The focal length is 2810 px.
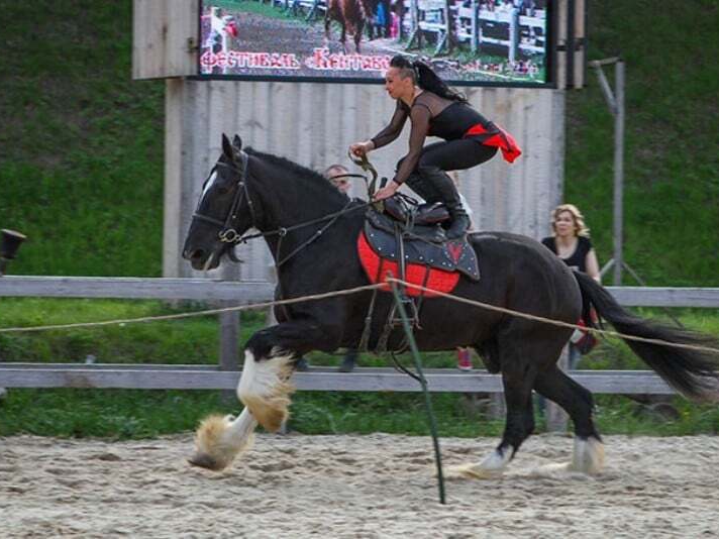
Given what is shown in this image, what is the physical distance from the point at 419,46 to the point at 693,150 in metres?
12.5

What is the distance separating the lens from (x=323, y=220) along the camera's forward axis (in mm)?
16968

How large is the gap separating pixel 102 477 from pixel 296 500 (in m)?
1.53

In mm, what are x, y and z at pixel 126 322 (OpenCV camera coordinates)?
(-1476, 336, 17790)

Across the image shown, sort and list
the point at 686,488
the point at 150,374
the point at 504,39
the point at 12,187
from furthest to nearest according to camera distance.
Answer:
the point at 12,187 > the point at 504,39 > the point at 150,374 > the point at 686,488

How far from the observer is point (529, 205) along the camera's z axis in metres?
25.8

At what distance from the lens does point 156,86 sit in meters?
37.8

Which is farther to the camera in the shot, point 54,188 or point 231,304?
point 54,188

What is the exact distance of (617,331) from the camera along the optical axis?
18165mm

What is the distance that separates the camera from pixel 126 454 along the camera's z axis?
59.5ft

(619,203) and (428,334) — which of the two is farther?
(619,203)

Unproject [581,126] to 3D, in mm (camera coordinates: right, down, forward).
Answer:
(2953, -1903, 37390)

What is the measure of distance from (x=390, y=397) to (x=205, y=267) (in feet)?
17.8

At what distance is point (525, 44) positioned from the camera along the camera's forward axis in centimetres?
2552

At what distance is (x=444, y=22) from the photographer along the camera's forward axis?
83.7ft

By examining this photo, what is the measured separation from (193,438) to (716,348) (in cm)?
389

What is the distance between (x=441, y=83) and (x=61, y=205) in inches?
672

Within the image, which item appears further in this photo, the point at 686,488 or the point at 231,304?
the point at 231,304

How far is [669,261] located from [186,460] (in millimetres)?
16757

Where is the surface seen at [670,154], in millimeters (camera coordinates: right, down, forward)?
(4102, -1514, 37084)

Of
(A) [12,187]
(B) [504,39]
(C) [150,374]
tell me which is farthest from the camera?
(A) [12,187]

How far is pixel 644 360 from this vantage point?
18338mm

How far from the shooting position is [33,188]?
3429 centimetres
